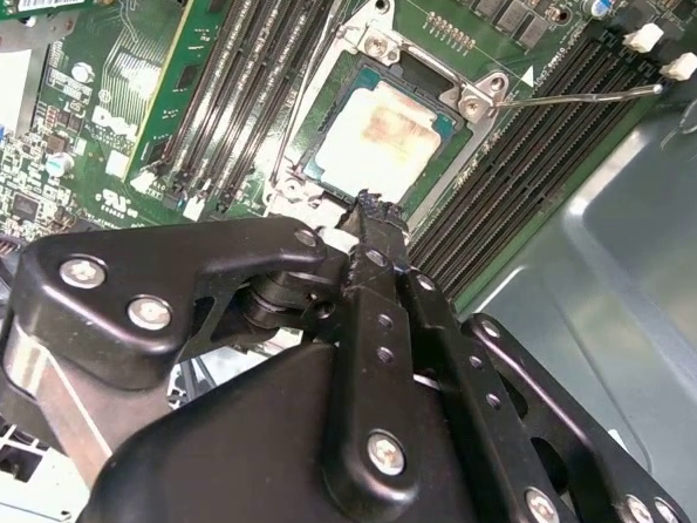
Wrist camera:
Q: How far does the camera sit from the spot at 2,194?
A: 21.6 cm.
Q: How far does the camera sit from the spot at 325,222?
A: 21.8 cm.
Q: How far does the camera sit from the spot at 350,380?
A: 7.2 cm.
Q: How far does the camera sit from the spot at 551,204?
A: 21.8 cm.
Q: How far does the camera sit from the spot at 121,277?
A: 7.1 cm.
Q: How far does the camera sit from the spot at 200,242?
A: 9.1 cm.
